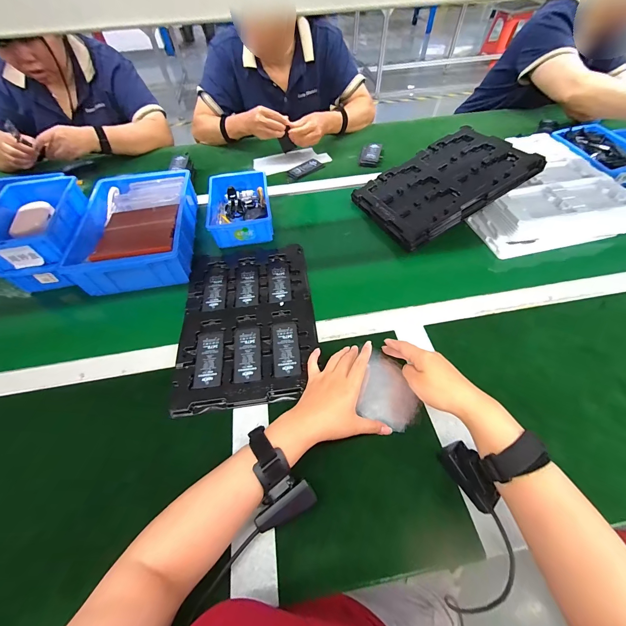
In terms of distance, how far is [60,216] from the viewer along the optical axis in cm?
54.8

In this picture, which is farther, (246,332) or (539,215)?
(539,215)

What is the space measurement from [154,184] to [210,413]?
522 mm

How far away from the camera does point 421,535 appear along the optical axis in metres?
0.320

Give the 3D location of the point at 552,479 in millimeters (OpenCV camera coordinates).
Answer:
(228, 159, 271)

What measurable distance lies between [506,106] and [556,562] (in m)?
1.266

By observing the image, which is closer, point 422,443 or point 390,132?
point 422,443

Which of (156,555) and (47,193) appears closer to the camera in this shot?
(156,555)

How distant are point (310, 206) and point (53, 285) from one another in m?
0.995

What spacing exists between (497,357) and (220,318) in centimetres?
47.5

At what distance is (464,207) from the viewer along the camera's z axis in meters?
0.580

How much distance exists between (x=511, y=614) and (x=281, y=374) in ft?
1.759

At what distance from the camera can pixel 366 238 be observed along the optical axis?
62.1 cm

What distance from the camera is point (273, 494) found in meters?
0.321

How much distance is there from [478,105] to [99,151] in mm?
1301

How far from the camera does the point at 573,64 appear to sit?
75.3 cm

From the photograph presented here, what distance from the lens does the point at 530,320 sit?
1.639ft

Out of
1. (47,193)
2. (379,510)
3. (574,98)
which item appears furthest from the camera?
(574,98)

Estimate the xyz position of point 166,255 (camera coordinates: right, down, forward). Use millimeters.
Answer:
(-263, -102, 509)

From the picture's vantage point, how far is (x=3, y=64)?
81.4 cm

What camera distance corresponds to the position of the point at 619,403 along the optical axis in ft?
1.349

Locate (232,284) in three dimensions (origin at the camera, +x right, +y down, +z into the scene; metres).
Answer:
(-0.158, -0.057, 0.558)

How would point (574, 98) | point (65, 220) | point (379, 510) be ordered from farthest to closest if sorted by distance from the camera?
point (574, 98) > point (65, 220) > point (379, 510)
